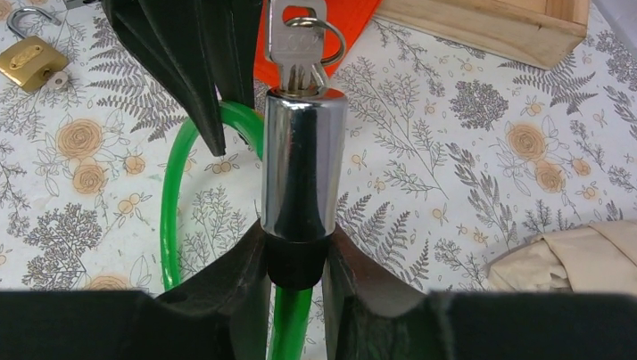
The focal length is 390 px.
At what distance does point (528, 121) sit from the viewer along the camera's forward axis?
0.402 meters

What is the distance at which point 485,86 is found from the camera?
41.1cm

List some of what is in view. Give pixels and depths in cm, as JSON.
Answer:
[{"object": "chrome lock barrel", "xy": [303, 159], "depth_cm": 9.4}, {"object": "key", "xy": [295, 33], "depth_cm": 8.9}]

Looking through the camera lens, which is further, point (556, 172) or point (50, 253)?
point (556, 172)

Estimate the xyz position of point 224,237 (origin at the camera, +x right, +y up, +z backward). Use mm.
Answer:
(-80, -49, -323)

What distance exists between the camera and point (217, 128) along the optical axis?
17.8cm

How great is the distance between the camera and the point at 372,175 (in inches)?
14.18

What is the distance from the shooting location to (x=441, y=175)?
36.9cm

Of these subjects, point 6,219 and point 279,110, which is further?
point 6,219

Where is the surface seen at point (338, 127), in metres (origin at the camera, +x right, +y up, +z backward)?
(0.005, 0.013, -0.096)

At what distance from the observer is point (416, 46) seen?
41.8 cm

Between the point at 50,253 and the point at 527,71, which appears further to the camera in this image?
the point at 527,71

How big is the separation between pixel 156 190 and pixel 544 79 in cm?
41.2

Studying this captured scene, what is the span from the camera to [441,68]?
412mm

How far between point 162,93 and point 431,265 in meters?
0.293

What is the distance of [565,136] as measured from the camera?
1.317 feet

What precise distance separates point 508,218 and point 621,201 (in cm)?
12.0

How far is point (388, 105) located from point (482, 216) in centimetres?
13.7
